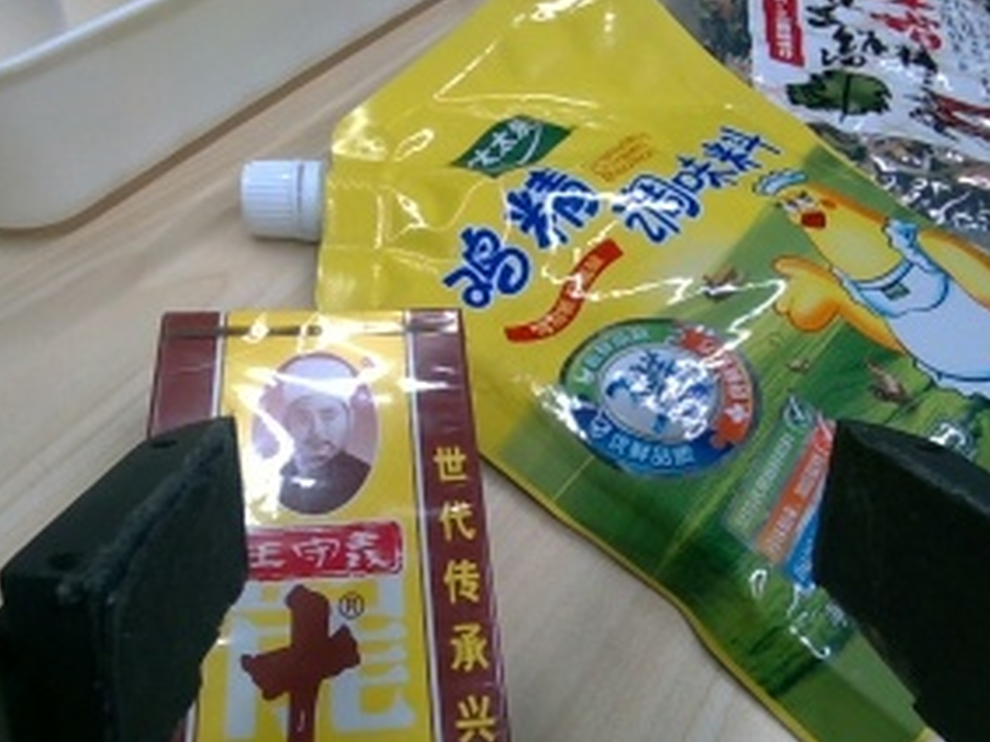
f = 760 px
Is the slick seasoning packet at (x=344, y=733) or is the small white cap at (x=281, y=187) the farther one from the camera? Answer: small white cap
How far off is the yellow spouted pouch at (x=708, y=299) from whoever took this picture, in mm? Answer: 178
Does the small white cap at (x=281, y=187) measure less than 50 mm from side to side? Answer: yes
